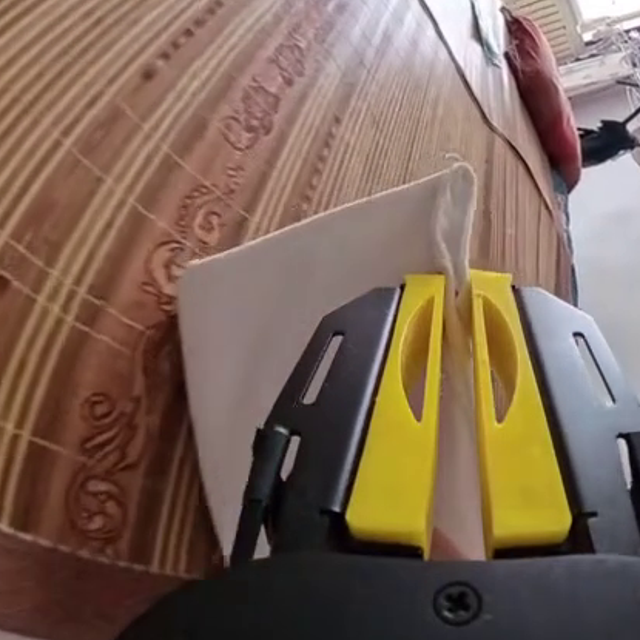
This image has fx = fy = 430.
Could you estimate how far the spot at (156, 267) is from the camera? around 31.1 centimeters
Can you tell how far the spot at (546, 227) is from the camera? around 116.7 centimeters
Is the spot at (565, 31) less than 600 centimeters out from the lens? Yes or no? yes
What's the as-the-crow-flies distance from the spot at (192, 105) to the spot at (131, 210)? around 11.2 centimeters
Can you measure the spot at (528, 99) to the spot at (614, 30)? around 303.3 centimeters
